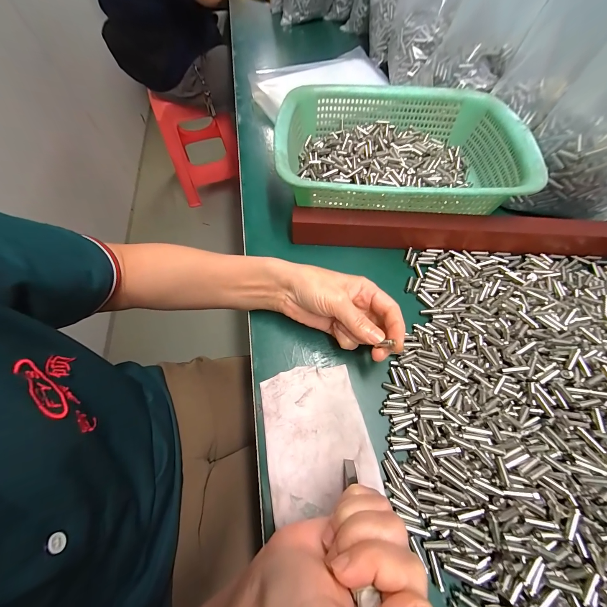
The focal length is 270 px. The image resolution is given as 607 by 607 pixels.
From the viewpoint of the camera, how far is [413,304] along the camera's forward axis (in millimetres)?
296

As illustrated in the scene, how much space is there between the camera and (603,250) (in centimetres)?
31.8

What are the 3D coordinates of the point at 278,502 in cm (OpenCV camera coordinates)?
(-1.9, 15.3, 20.3)

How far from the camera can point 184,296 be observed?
28.3 cm

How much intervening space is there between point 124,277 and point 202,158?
164.5cm

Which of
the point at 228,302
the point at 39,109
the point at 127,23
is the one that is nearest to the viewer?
the point at 228,302

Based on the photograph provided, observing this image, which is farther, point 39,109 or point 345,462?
point 39,109

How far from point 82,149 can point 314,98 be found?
62.21 inches

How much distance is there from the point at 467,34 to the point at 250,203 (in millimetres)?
405

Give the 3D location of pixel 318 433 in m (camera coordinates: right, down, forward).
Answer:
(0.013, 0.112, 0.229)

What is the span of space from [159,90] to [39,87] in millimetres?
562

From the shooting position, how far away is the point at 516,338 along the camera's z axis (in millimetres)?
249

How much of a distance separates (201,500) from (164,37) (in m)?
1.332

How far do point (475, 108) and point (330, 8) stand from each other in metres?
0.569

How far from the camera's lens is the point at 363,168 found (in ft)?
1.128

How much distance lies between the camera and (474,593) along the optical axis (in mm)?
182

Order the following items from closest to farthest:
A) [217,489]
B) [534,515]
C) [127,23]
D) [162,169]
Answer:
[534,515] < [217,489] < [127,23] < [162,169]

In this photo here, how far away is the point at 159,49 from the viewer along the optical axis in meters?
0.939

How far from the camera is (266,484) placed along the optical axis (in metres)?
0.210

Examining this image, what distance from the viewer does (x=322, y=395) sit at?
244 mm

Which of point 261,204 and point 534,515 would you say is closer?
point 534,515

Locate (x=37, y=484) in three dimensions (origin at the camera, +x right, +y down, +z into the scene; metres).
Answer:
(-0.154, 0.105, 0.154)

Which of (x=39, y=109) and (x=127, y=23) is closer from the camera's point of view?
(x=127, y=23)
